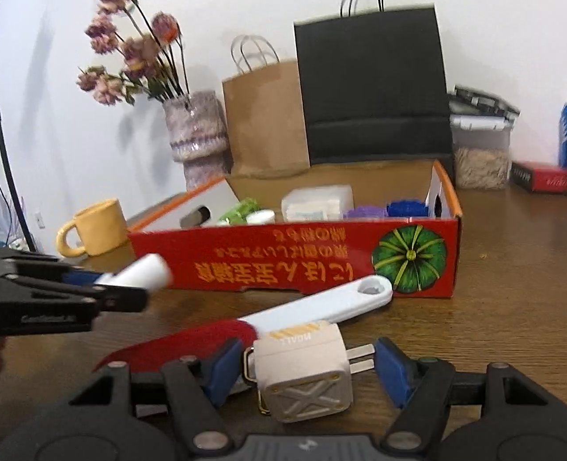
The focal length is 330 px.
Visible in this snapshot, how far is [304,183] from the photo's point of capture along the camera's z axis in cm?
47.1

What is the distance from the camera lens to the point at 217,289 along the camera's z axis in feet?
1.042

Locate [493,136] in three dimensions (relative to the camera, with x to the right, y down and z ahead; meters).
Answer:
(0.337, -0.164, 0.444)

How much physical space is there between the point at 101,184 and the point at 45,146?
1.537ft

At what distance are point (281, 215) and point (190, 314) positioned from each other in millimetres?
230

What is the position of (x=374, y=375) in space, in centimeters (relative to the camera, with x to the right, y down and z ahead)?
(5.5, 8.8, 18.2)

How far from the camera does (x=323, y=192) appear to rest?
0.435 meters

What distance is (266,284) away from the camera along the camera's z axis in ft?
0.962

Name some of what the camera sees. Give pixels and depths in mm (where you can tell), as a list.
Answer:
- yellow mug (94, 228): 505 mm
- wooden table (529, 323): 186 mm
- green bottle (240, 209): 480 mm
- clear rectangular container (317, 204)
- lint brush (308, 310): 224 mm
- beige cube-shaped charger (306, 381): 118 mm

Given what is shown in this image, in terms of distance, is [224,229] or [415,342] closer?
[415,342]

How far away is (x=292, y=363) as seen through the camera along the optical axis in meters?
0.124

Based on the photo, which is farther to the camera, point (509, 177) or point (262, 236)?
point (509, 177)

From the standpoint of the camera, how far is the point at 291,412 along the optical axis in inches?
4.97

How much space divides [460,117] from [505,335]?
393mm

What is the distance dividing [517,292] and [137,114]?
0.985 m

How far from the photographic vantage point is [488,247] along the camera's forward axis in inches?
11.90

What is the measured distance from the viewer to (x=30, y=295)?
13.8 centimetres

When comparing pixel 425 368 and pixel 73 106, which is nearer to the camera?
pixel 425 368
